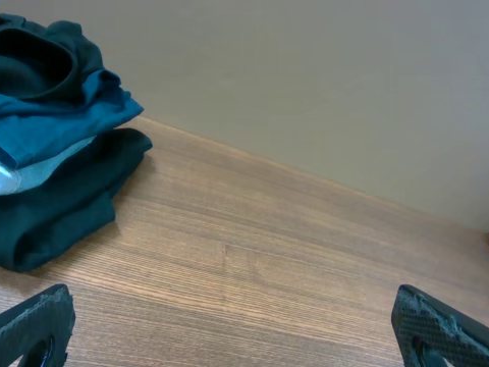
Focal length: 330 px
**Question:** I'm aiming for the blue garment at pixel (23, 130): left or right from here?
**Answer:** left

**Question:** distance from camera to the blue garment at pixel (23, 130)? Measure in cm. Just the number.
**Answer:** 26.0

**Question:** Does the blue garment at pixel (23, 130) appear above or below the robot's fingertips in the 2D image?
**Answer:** above

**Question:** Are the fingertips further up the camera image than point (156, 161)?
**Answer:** no

